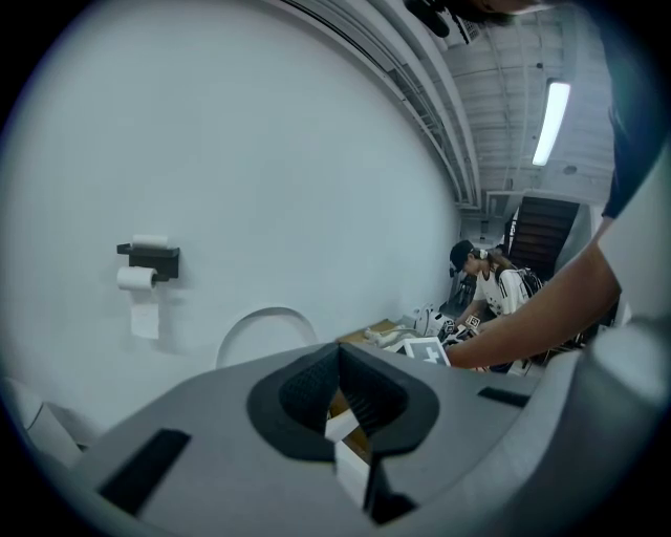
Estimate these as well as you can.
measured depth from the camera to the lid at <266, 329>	0.425 metres.
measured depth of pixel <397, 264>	1.191 metres.
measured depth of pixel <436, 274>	2.031 metres.
